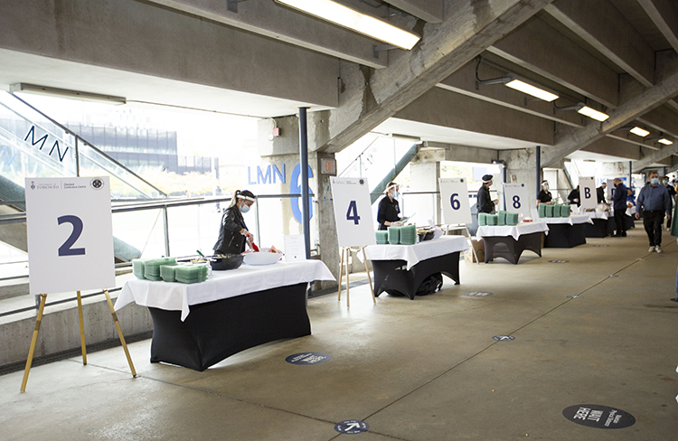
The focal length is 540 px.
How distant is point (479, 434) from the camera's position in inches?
122

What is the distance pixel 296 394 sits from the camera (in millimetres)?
3838

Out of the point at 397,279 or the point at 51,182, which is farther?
the point at 397,279

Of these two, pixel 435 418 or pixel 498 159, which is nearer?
pixel 435 418

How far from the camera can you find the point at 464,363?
4.40 meters

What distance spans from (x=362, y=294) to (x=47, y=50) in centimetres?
493

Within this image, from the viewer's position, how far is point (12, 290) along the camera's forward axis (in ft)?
19.0

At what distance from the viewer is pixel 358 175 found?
43.6 feet

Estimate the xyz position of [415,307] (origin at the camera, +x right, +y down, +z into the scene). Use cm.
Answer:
(95, 108, 665)

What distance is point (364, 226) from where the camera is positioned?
22.6 ft

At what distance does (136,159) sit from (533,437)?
6.29 m

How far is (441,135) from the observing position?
12094 millimetres

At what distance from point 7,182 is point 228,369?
333cm

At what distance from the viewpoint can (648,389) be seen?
370 cm

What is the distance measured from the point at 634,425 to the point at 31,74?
222 inches

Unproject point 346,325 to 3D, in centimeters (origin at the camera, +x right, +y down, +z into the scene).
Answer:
(8, 115, 584)

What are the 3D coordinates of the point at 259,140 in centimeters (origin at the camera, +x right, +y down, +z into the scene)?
(-131, -132, 887)

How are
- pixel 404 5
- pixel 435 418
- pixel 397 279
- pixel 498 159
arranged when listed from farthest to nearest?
pixel 498 159, pixel 397 279, pixel 404 5, pixel 435 418

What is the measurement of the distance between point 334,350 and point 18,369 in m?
2.73

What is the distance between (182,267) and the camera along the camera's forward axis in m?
4.29

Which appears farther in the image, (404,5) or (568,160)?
(568,160)

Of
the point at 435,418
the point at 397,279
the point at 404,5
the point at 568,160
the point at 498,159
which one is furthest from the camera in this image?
the point at 568,160

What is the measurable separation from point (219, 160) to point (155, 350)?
13.2 m
